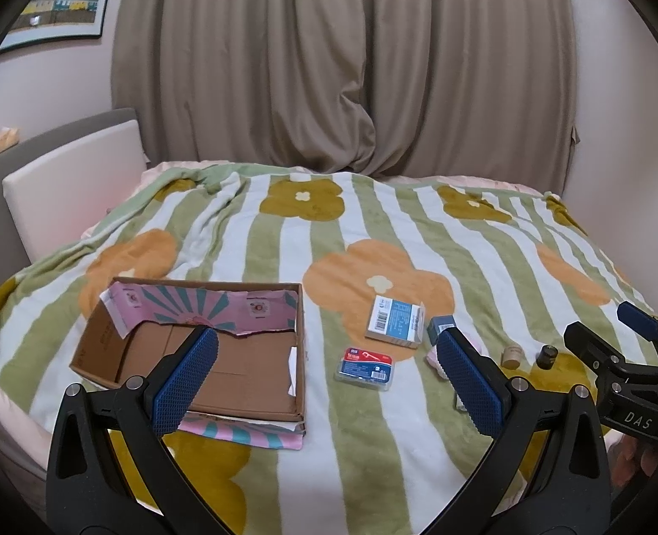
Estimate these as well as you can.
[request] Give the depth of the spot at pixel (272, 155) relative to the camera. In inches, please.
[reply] about 39.9 inches
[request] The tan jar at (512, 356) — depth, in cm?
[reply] about 31.9 centimeters
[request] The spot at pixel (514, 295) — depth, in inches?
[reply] about 17.1 inches
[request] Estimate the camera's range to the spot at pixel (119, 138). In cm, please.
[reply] about 63.5 centimeters
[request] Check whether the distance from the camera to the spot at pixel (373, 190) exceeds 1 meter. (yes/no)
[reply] no
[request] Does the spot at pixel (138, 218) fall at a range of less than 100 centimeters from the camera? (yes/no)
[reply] yes
